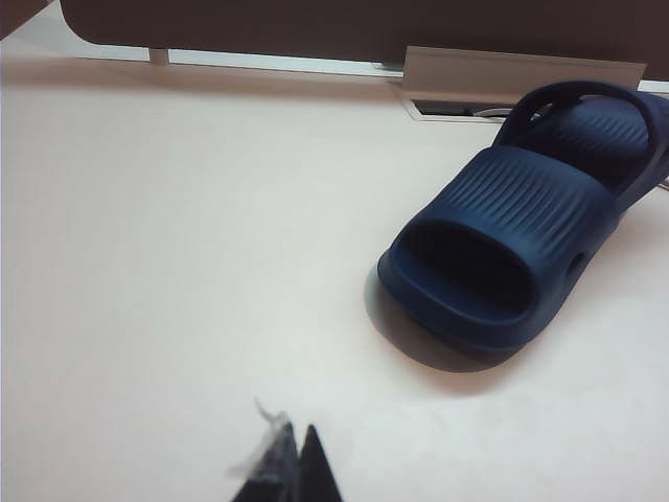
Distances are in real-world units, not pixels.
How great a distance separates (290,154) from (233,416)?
29.0 cm

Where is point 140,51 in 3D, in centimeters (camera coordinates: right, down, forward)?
(-26.9, -26.6, 63.2)

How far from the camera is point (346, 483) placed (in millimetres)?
212

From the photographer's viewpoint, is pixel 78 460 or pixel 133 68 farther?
pixel 133 68

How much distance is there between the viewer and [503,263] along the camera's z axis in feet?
0.937

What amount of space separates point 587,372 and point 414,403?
111 millimetres

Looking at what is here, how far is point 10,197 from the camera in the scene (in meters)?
0.356

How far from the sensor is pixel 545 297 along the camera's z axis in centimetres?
26.8

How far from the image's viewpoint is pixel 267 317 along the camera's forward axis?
0.942ft

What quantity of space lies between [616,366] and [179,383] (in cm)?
25.3

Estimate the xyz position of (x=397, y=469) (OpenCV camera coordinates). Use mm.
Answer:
(25, 100, 221)

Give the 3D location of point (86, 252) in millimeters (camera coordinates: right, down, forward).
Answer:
(-170, 0, 315)

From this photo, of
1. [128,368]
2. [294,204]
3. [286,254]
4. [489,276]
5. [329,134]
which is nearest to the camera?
[128,368]

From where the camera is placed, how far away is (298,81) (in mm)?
639

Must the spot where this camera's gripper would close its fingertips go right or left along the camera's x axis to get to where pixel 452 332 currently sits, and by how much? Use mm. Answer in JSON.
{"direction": "right", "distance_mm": 68}

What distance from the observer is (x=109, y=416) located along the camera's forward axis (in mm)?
225

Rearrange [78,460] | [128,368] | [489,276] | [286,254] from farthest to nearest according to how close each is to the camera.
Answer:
[286,254] → [489,276] → [128,368] → [78,460]

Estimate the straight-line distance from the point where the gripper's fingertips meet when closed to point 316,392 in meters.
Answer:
0.158

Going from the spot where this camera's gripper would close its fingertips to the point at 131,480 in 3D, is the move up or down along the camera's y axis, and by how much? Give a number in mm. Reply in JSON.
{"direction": "down", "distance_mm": 59}

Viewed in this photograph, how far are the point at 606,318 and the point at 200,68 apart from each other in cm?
56.2

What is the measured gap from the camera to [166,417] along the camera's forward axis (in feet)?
0.749

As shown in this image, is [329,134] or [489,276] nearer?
[489,276]

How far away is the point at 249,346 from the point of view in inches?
10.54

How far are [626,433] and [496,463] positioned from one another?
0.080 meters

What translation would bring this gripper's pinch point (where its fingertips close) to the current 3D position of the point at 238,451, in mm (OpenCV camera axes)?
(-39, 53, 124)

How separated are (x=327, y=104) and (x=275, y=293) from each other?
0.348 metres
